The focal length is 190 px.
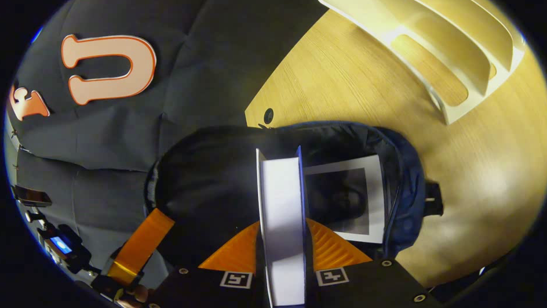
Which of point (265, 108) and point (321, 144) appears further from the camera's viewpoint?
point (265, 108)

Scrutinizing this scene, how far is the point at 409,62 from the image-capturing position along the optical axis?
23.2cm

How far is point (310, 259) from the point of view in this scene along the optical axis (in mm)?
91

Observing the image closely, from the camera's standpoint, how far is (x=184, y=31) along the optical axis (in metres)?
0.305

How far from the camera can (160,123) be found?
54.1cm

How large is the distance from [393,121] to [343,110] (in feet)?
0.395

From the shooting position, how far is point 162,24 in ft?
0.844

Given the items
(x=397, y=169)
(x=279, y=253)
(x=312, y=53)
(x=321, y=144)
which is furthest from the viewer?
(x=312, y=53)

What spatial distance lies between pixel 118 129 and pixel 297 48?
662 mm

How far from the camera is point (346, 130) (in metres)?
0.304

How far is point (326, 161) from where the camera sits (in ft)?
1.140

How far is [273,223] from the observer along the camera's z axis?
5.17 inches

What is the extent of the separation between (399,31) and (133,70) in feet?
2.072

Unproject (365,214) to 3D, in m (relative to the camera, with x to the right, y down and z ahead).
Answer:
(0.159, 0.121, 0.280)

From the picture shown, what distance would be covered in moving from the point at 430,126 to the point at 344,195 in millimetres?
216

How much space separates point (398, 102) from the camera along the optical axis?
27.8cm

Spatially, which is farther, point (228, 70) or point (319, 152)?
point (228, 70)

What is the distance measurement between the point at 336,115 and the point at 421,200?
0.270 meters

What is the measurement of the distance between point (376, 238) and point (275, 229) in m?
0.242

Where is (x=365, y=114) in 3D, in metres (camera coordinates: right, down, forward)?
(0.186, -0.089, 0.334)

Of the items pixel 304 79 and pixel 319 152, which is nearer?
pixel 319 152

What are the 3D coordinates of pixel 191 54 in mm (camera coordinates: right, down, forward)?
(-220, -292, 391)

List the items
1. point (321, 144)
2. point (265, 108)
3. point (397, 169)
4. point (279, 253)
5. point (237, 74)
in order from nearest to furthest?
point (279, 253) → point (397, 169) → point (321, 144) → point (237, 74) → point (265, 108)
